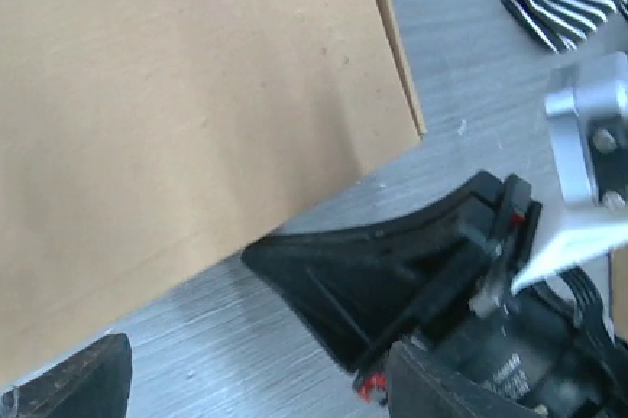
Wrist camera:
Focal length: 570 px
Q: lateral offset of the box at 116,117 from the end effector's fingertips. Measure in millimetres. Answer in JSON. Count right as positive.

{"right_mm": -56}

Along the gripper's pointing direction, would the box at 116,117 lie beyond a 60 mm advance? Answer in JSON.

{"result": true}

